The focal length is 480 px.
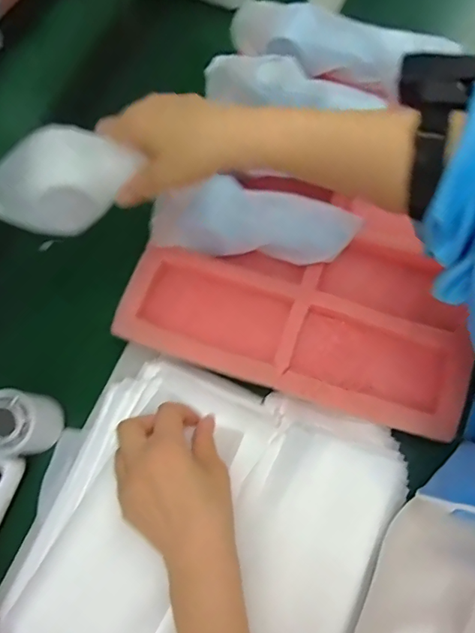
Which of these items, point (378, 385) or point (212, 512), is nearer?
point (212, 512)

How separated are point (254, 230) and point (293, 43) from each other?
0.24 m

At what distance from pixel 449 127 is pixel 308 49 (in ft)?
0.91

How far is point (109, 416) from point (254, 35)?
0.44 m

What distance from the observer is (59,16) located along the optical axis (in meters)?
0.72

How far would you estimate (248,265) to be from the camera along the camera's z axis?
1.576 feet

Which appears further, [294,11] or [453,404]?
[294,11]

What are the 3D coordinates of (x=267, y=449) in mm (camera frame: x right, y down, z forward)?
(27, 118, 401)

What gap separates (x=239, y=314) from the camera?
0.47 meters

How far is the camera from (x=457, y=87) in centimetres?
34.0

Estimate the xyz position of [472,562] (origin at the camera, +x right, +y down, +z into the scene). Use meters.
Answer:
(0.131, 0.138, 0.244)

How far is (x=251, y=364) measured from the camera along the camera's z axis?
0.44 m

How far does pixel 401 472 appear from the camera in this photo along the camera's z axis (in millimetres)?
396

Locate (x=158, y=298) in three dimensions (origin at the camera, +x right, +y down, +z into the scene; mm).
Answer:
(-76, -13, 474)

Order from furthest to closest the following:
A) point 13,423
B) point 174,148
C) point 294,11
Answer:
point 294,11
point 13,423
point 174,148

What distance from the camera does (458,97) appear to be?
0.34m

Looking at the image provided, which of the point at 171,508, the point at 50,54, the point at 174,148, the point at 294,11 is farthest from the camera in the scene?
the point at 50,54

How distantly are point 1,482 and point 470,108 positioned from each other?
0.47m

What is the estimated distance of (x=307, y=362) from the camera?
1.492ft

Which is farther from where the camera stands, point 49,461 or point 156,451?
point 49,461

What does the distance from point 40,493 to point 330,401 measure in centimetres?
27.9

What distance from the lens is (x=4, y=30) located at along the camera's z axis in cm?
69.6

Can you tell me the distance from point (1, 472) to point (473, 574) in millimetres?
381
